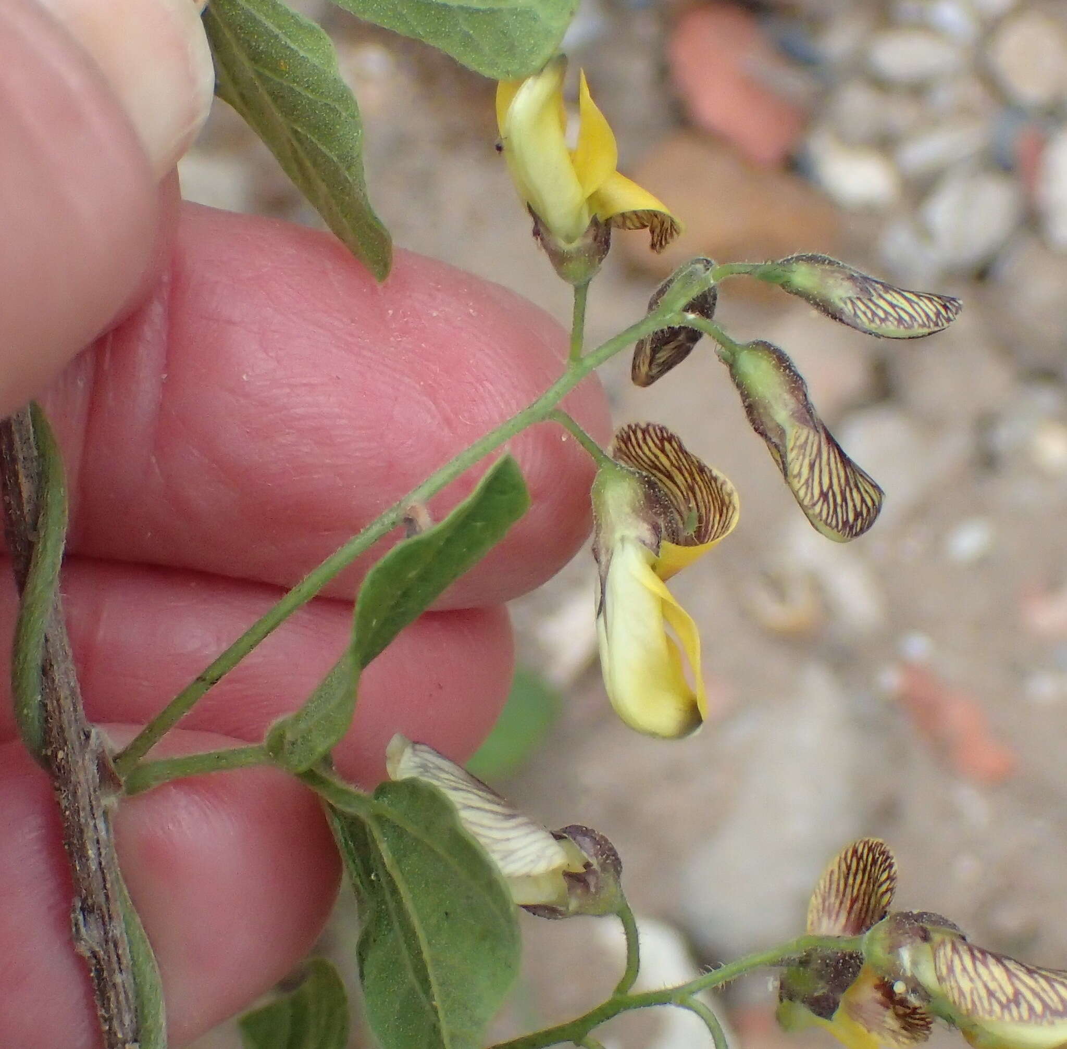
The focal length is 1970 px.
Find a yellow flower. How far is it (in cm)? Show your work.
Location: (638, 568)
Opposite edges: (651, 734), (657, 425)
Size in the image = √((657 − 651)² + (734 − 425)²) = 309 px
Real size ≈ 1.5 cm
Distance from the camera = focal length × real size ÷ size in the image = 1970 × 1.5 ÷ 309 = 9.6 cm
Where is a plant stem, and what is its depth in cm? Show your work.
Location: (375, 534)
Opposite edges: (115, 756), (653, 312)
Size in the image = √((653 − 115)² + (756 − 312)²) = 698 px
Real size ≈ 3.3 cm
Distance from the camera = focal length × real size ÷ size in the image = 1970 × 3.3 ÷ 698 = 9.3 cm
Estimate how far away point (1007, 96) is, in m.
0.217
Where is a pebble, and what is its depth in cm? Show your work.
Location: (736, 224)
Opposite edges: (628, 173), (839, 226)
Size in the image = √((839 − 628)² + (226 − 173)²) = 218 px
Real size ≈ 2.3 cm
Distance from the camera = focal length × real size ÷ size in the image = 1970 × 2.3 ÷ 218 = 20.8 cm
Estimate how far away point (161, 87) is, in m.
0.087
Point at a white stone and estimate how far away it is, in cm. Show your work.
Location: (971, 216)
Opposite edges: (936, 252), (1009, 178)
Size in the image = √((1009 − 936)² + (252 − 178)²) = 104 px
Real size ≈ 1.1 cm
Distance from the camera = focal length × real size ÷ size in the image = 1970 × 1.1 ÷ 104 = 20.8 cm
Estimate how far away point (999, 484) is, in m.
0.194
